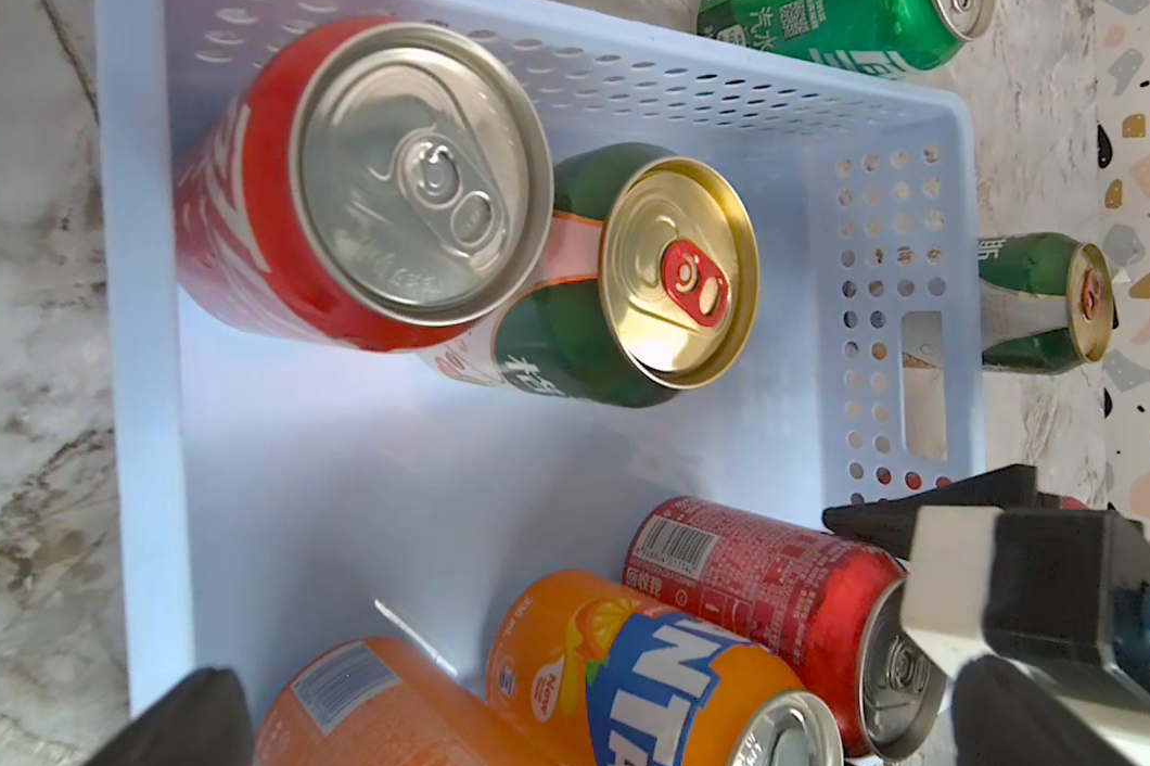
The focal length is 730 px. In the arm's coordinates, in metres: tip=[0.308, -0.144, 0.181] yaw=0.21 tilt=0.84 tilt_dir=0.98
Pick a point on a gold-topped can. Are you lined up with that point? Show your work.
Gold-topped can: at (1036, 307)
Where the gripper would land, going straight down: (261, 495)
Error right in the picture ≈ 0.304 m
Error up in the picture ≈ 0.058 m
Picture right, in the arm's axes = (cos(yaw), sin(yaw)) = (cos(0.21), sin(0.21)) = (0.978, 0.208)
Picture up, in the arm's axes = (-sin(yaw), cos(yaw)) = (-0.208, 0.978)
Move = error right * picture right + error up * picture up = 0.304 * (0.978, 0.208) + 0.058 * (-0.208, 0.978) = (0.285, 0.120) m
New position = tip + move = (0.308, -0.144) + (0.285, 0.120) = (0.593, -0.024) m
Distance to move = sqrt(0.285^2 + 0.120^2) = 0.309 m
Lined up (within 0.02 m)? 0.309 >= 0.02, so no
